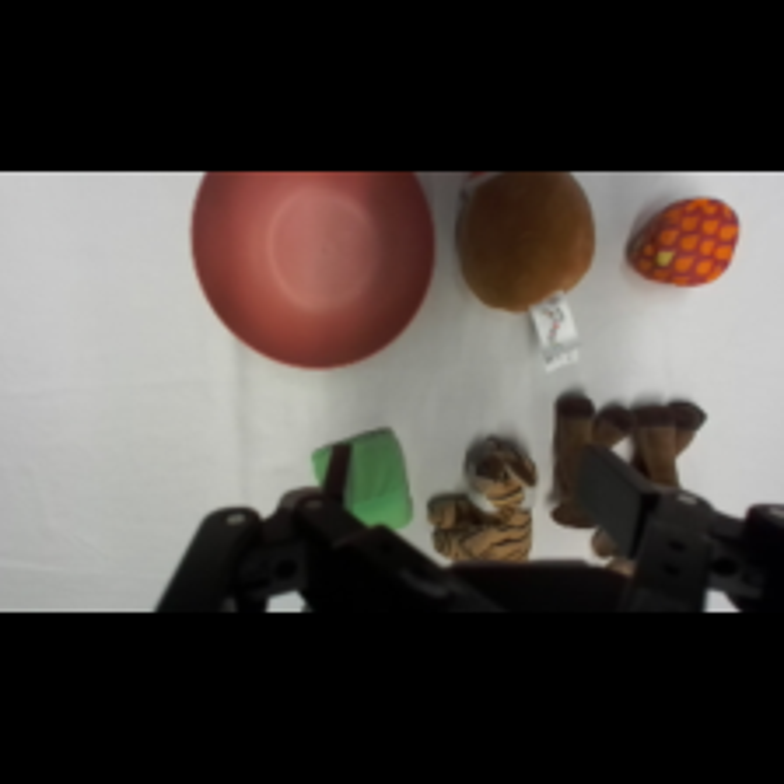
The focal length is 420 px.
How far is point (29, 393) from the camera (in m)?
0.404
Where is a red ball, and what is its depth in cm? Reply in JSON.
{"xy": [684, 243], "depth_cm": 30.7}
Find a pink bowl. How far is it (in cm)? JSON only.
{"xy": [313, 264], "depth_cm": 36.1}
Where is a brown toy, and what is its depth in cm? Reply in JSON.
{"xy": [526, 239], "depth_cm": 28.3}
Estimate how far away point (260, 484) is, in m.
0.429
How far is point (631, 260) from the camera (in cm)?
34.0
